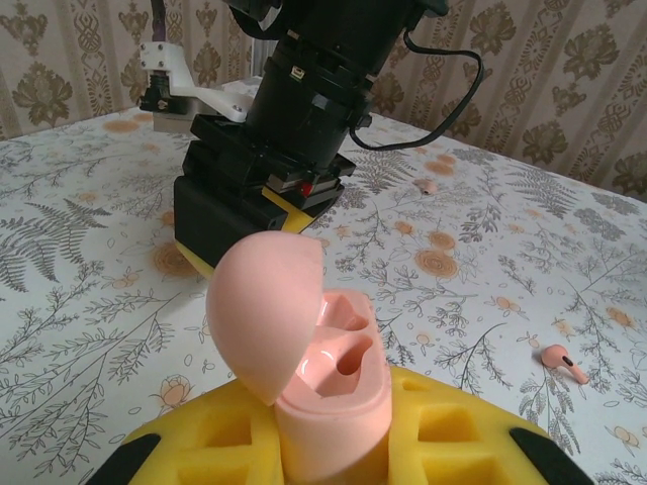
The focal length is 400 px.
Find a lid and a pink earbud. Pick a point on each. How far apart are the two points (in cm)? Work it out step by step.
Lid: at (266, 285), depth ≈ 6.3 cm
Pink earbud: at (556, 358), depth ≈ 27.3 cm
Offset in the image plane ≈ 18.6 cm
Depth offset = 27.3 - 6.3 = 21.0 cm
Straight-line distance = √(offset in the image plane² + depth offset²) = √(18.6² + 21.0²) = 28.1 cm
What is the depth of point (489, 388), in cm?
25.8
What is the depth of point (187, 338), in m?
0.251
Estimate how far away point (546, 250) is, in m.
0.410
